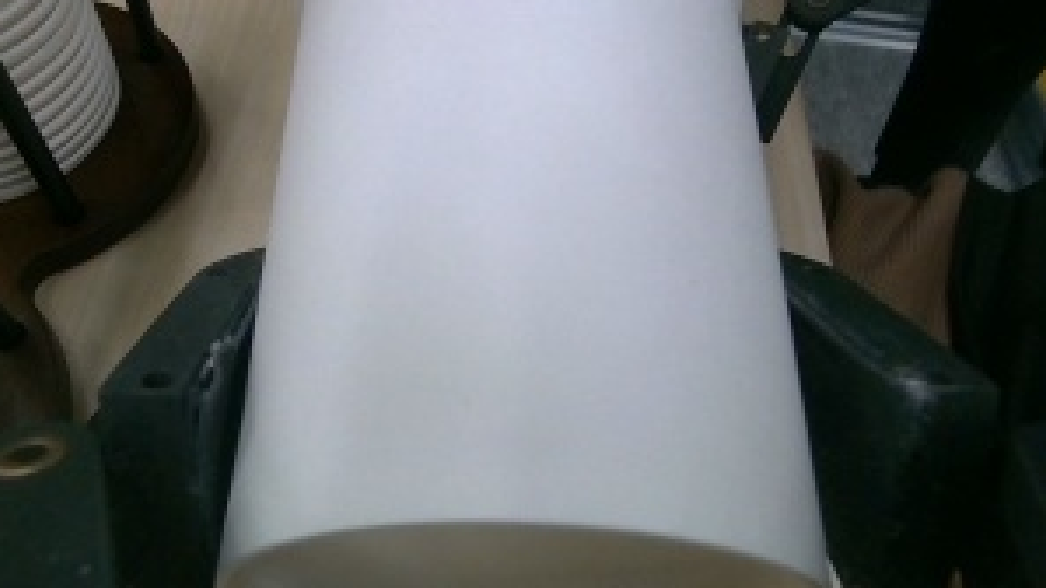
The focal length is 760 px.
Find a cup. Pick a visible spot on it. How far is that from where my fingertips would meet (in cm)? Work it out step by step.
Where the fingertips would meet: pixel (503, 302), depth: about 11.4 cm
Cup: pixel (519, 236), depth: about 6.5 cm
Forward = object depth - fingertip depth = 6.5 - 11.4 = -4.9 cm
Right of the fingertips: about -0.3 cm
Down from the fingertips: about -0.9 cm
Straight-line distance = sqrt(forward^2 + right^2 + down^2) = sqrt((-4.9)^2 + (-0.3)^2 + (-0.9)^2) = 5.0 cm
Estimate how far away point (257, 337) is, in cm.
7.8
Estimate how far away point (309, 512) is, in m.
0.061
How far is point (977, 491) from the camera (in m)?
0.067
